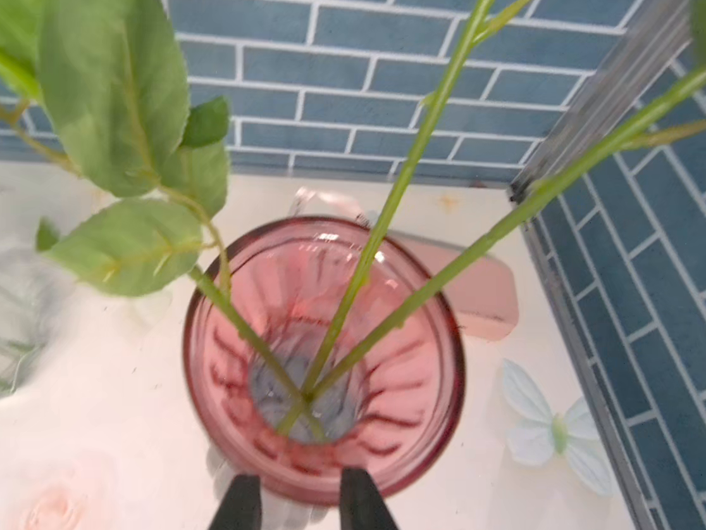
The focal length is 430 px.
In camera coordinates, the surface at [140, 477] has a depth of 305 mm.
In camera coordinates, the surface at [302, 24] has a depth of 366 mm.
In camera coordinates, the surface at [371, 471] has a depth of 153 mm.
In camera coordinates, the surface at [127, 491] has a depth of 298 mm.
In camera coordinates, the surface at [598, 409] has a depth of 492 mm.
In camera coordinates, the surface at [484, 102] has a depth of 472 mm.
The real-world distance between the surface at [127, 491] and the surface at [549, 395] is approximately 372 mm.
Looking through the camera, the surface at [549, 395] is about 435 mm away.
